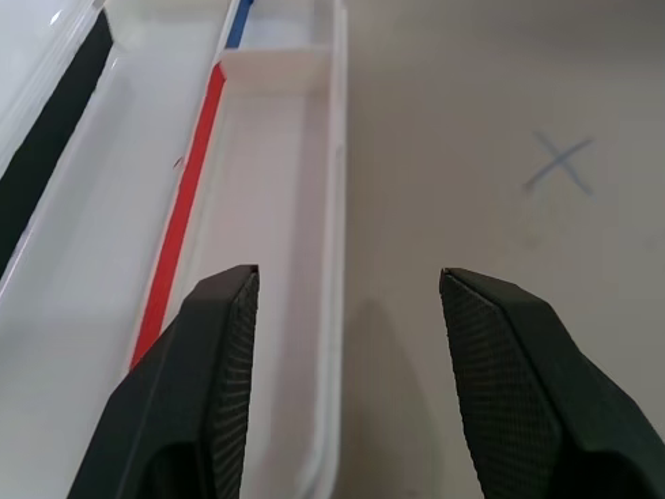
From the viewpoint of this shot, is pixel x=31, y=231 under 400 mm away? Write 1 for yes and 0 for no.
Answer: 1
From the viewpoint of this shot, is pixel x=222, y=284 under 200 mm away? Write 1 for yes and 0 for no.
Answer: 1
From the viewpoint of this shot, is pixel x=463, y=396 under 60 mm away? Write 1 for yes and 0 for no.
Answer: 0
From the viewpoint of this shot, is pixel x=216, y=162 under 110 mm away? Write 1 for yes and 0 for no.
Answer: 0
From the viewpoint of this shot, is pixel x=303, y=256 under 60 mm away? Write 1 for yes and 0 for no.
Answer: 0
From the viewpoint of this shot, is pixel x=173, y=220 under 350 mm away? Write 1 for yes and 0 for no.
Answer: 1
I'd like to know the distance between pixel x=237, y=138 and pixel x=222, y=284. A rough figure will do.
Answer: 77 mm.
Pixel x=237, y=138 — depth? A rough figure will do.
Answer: 167 mm.
